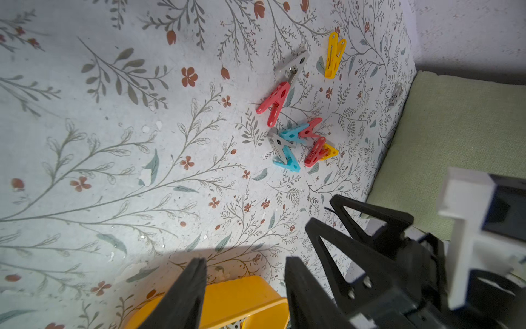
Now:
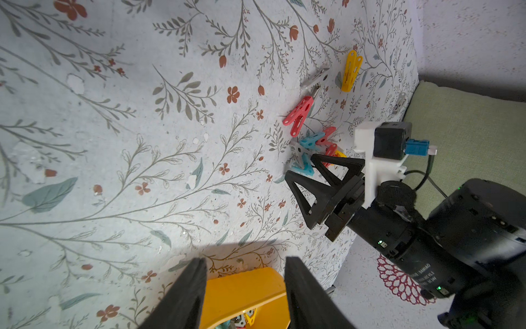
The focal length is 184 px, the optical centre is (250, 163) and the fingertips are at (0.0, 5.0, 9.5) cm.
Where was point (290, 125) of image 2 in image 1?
[266, 114]
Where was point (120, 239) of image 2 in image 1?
[56, 244]
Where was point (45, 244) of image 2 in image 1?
out of view
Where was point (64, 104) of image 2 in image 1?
out of view
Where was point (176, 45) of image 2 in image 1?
[107, 15]
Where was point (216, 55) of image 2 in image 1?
[162, 30]
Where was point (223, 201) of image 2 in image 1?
[189, 200]
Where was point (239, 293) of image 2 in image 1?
[220, 303]
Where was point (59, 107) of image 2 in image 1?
out of view
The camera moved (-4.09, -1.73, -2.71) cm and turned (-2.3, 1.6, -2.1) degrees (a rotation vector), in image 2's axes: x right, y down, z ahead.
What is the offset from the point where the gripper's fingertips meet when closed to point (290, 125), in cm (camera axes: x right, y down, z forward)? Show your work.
Match in image 1: (266, 114)
Lens distortion: small
With the camera's turn undone = (266, 114) rotated by (2.3, -1.6, 2.1) degrees = (263, 107)
Parallax in x = 263 - 290 = -27 px
Pixels from centre = 263 - 250 = 13 px
Depth = (focal length * move right - pixels from centre * move ahead) / parallax = (184 * (-4.09) - 13 * (-2.71)) / (-27) = (-752.56 - (-35.23)) / (-27) = -717.33 / (-27) = 26.6 cm
Right of the camera: about 5.8 cm
Down from the camera: about -5.1 cm
Offset = (right, down, depth) - fingertips = (5.8, -5.1, 26.6) - (0.0, 5.0, 9.5) = (5.8, -10.1, 17.1) cm
Between the fingers? no
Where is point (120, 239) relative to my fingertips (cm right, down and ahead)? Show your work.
Match in image 1: (56, 244)
Lens distortion: small
With the camera's turn undone = (56, 244) rotated by (2.3, -1.6, 2.1) degrees = (45, 230)
Parallax in x = 45 - 120 = -75 px
Pixels from centre = 45 - 250 = -205 px
Depth = (focal length * move right - pixels from centre * move ahead) / parallax = (184 * (-4.09) - (-205) * (-2.71)) / (-75) = (-752.56 - 555.55) / (-75) = -1308.11 / (-75) = 17.4 cm
Right of the camera: about -12.2 cm
Down from the camera: about 6.8 cm
Offset = (right, down, depth) - fingertips = (-12.2, 6.8, 17.4) - (0.0, 5.0, 9.5) = (-12.2, 1.8, 7.9) cm
Between the fingers? no
